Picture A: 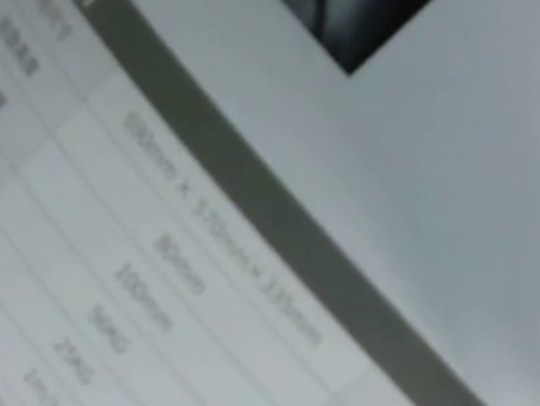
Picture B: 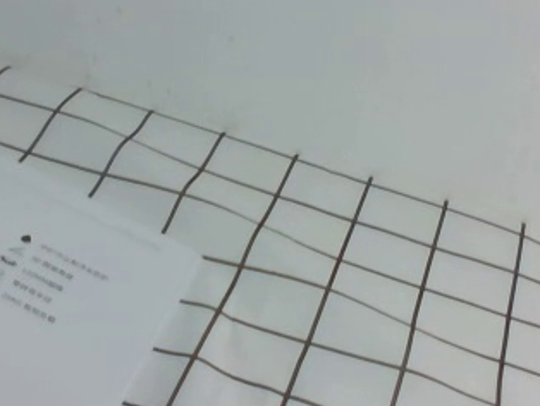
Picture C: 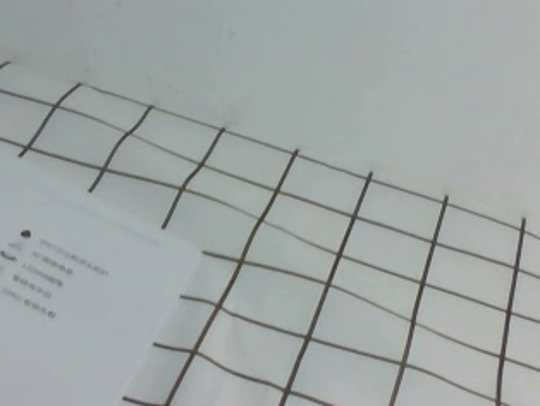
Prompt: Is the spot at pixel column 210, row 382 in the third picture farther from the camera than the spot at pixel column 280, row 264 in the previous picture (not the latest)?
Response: no

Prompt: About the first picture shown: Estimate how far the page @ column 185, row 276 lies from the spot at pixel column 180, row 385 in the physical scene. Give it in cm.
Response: 2.0

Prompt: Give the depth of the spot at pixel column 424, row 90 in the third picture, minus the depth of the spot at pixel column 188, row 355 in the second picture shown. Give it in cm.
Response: 12.0

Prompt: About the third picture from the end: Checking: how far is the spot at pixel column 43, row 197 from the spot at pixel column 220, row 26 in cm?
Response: 4.5

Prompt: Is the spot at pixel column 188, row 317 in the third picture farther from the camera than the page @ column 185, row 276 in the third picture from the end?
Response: yes

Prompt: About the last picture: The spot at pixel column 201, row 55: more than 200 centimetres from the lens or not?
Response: no

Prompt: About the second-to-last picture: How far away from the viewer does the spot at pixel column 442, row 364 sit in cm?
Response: 52.8

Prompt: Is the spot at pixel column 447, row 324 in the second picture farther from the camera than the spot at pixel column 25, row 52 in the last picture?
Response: no

